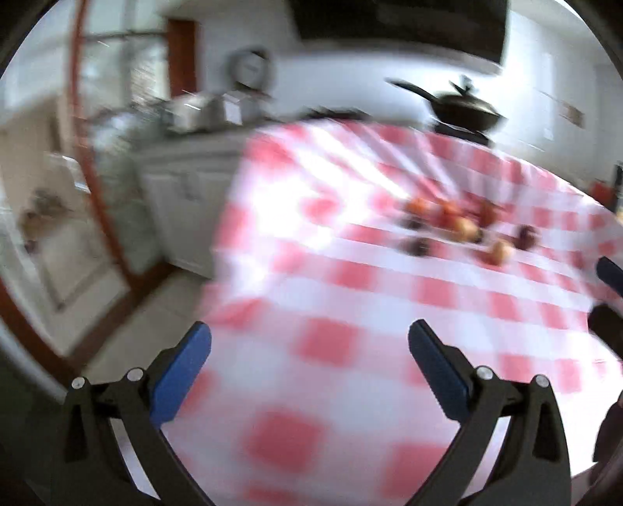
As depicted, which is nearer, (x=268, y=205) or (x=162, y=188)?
(x=268, y=205)

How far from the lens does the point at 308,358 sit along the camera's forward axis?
213 mm

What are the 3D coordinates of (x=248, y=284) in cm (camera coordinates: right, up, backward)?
(-7.3, -3.3, -27.2)

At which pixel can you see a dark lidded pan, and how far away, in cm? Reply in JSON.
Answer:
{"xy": [463, 107], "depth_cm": 50.3}

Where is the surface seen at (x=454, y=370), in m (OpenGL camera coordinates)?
(0.051, -0.040, -0.066)

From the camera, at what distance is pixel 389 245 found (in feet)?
1.215

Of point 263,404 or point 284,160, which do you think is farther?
point 284,160

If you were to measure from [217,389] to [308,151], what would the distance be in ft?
1.089

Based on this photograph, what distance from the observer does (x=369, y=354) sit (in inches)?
8.43

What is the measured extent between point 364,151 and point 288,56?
87.1 centimetres

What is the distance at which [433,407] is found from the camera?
161 mm

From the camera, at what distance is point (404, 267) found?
1.060 ft

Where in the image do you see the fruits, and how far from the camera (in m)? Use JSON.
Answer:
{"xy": [463, 230], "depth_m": 0.356}

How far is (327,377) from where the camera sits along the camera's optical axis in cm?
19.6

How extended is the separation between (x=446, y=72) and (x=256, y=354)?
1.238 metres

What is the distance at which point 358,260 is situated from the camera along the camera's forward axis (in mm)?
337

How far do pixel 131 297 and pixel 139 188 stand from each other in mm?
666

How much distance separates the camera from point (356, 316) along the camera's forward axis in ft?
0.837

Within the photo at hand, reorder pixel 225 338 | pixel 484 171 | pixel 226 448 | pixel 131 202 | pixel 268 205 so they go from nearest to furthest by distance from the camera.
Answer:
pixel 226 448
pixel 225 338
pixel 268 205
pixel 484 171
pixel 131 202
